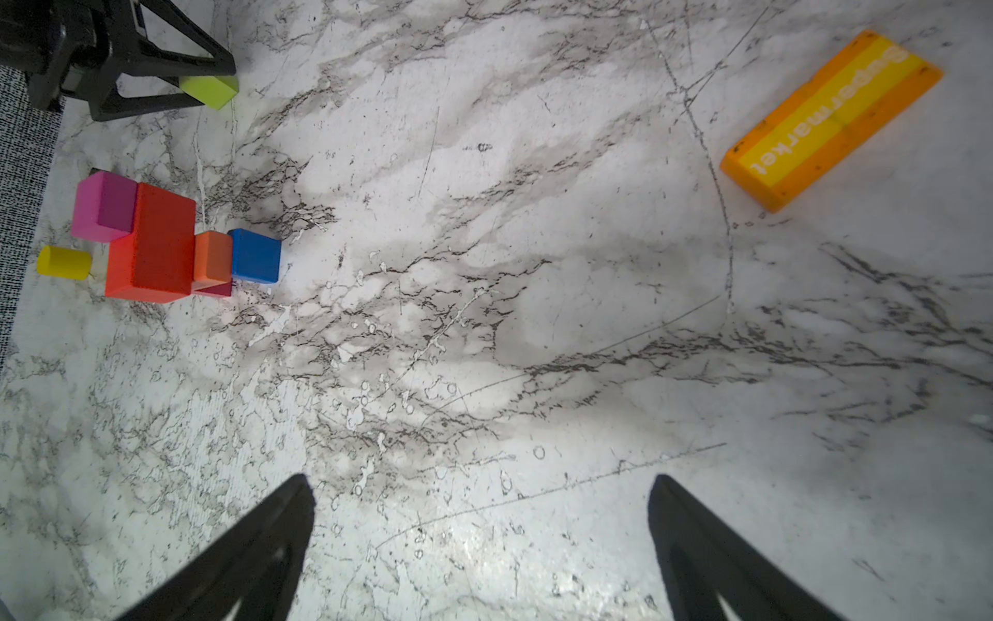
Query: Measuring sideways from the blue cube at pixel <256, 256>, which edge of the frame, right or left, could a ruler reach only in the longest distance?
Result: right
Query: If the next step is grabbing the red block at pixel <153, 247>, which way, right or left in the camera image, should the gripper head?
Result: left
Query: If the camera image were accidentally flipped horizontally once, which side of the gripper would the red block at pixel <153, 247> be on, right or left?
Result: right
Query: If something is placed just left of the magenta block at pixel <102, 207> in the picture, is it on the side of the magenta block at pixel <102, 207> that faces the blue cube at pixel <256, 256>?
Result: no
